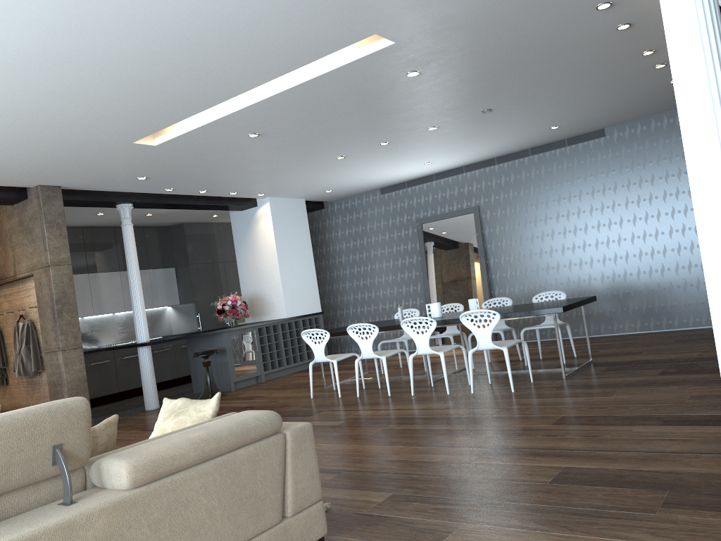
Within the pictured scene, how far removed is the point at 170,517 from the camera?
91.2 inches

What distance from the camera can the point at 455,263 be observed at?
10474mm

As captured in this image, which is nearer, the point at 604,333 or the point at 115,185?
the point at 115,185

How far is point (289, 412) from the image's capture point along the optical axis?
6.78 m

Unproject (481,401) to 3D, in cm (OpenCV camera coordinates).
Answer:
(112, 122, 578)

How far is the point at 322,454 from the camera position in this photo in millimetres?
4721

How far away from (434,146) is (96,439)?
6807mm

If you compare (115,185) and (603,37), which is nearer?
(603,37)

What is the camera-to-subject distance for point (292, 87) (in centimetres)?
537

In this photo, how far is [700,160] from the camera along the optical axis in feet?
6.45

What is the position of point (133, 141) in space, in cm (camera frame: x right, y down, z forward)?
(-226, -129, 622)

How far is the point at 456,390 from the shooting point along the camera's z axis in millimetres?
6562

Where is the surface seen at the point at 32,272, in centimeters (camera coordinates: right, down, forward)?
(-398, 2, 758)

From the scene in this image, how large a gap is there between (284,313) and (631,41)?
6755 mm

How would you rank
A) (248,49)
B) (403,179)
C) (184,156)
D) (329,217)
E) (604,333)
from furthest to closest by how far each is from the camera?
1. (329,217)
2. (403,179)
3. (604,333)
4. (184,156)
5. (248,49)

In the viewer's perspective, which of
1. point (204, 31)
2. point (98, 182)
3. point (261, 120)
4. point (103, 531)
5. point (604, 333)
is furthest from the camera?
point (604, 333)

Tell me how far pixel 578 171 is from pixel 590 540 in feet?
24.7

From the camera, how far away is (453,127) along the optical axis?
7.63 meters

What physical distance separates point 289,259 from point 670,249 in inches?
232

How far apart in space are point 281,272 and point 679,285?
603 centimetres

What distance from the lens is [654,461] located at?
11.3ft

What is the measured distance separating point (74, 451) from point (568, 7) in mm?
4297

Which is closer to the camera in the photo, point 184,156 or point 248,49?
point 248,49
